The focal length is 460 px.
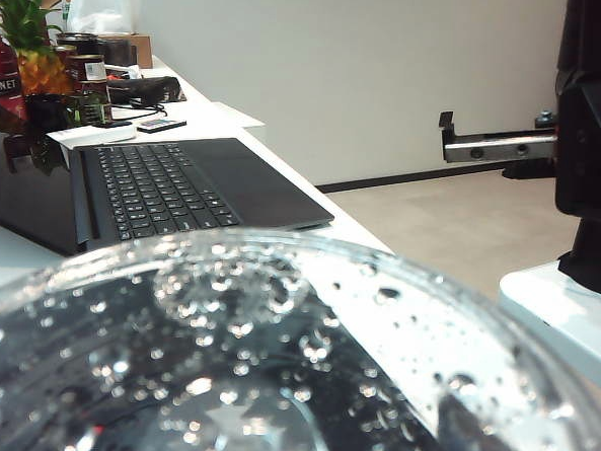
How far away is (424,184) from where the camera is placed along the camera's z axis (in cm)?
270.1

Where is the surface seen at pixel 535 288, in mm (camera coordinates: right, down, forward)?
(189, 51, 371)

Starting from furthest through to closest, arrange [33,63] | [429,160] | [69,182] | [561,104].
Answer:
[429,160] > [33,63] > [69,182] > [561,104]

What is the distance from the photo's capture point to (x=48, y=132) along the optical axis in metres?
0.631

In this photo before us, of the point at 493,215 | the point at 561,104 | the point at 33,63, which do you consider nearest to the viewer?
the point at 561,104

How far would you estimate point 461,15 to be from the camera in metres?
2.350

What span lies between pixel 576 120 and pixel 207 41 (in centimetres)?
193.5

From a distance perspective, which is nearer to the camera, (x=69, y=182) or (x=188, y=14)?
(x=69, y=182)

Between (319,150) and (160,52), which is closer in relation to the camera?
(160,52)

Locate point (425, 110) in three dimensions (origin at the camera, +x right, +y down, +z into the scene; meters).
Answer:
(0.679, -0.624, 2.510)

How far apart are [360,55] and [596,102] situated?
217.6 centimetres

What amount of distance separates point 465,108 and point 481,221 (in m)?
0.735

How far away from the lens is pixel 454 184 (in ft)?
8.939

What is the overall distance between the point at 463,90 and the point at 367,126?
613mm

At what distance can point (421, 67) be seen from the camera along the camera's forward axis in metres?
2.386

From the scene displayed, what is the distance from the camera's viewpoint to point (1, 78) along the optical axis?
56.1 centimetres

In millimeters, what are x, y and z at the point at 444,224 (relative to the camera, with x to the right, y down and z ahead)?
(692, -5, 2212)

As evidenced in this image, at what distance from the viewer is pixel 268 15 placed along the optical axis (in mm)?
1974

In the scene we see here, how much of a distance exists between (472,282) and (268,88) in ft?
3.990

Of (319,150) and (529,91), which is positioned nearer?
(319,150)

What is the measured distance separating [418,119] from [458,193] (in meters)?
0.477

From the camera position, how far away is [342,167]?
8.084ft

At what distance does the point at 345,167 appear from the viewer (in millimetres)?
2470
